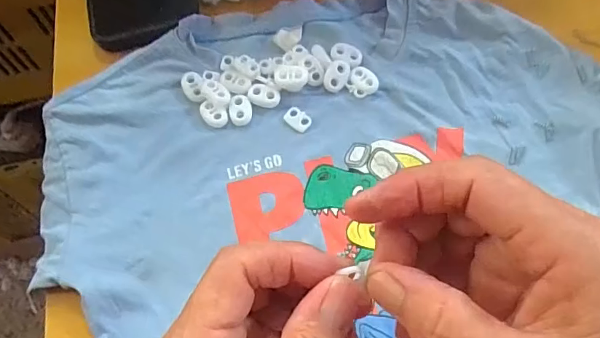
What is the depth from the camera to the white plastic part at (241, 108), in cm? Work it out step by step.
Opposite edges: (240, 94), (240, 126)
Actual span parallel to the image plane: about 2.1 cm
Span in the image = 126 - 94 = 32 px
Focal length: about 480 px
Depth = focal length * actual span / span in the image = 480 * 2.1 / 32 = 31.5 cm
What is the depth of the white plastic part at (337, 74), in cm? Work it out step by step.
Opposite edges: (336, 60), (336, 92)
Actual span parallel to the image plane: about 2.2 cm
Span in the image = 92 - 60 = 32 px
Depth = focal length * actual span / span in the image = 480 * 2.2 / 32 = 33.0 cm
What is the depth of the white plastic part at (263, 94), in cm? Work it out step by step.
Opposite edges: (246, 95), (280, 95)
Actual span parallel to the image plane: about 2.3 cm
Span in the image = 280 - 246 = 34 px
Depth = focal length * actual span / span in the image = 480 * 2.3 / 34 = 32.5 cm
